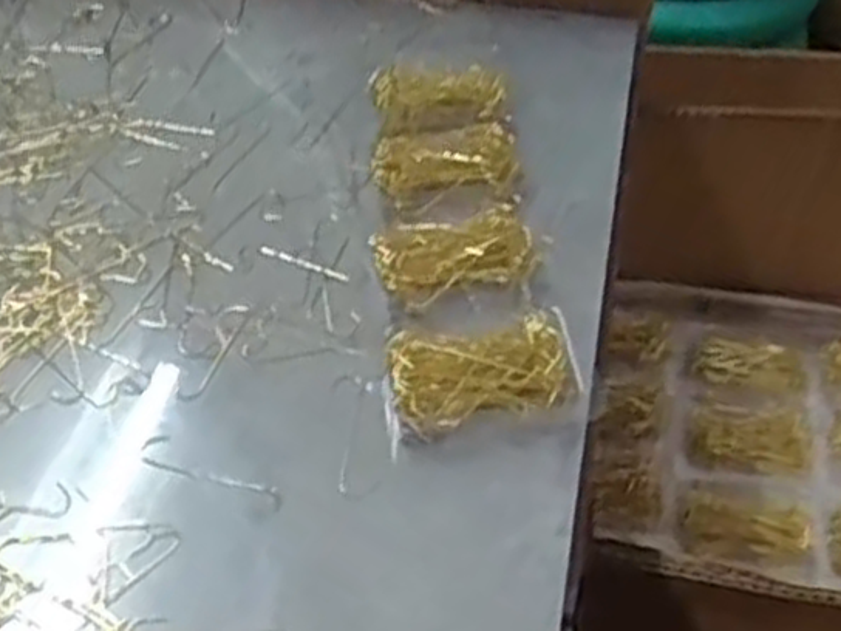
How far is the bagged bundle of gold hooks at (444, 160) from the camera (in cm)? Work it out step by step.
Opposite edges: (370, 167), (516, 152)
True size ≈ 7.4 cm
Apparent size = √((516 - 370)² + (167 - 152)²) = 147 px
Focal length ≈ 1140 px
Distance from the camera = focal length · true size / apparent size = 1140 · 7.4 / 147 = 57.4 cm
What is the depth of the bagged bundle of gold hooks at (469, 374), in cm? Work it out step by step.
Opposite edges: (390, 389), (569, 353)
True size ≈ 7.4 cm
Apparent size = √((569 - 390)² + (389 - 353)²) = 183 px
Distance from the camera = focal length · true size / apparent size = 1140 · 7.4 / 183 = 46.1 cm
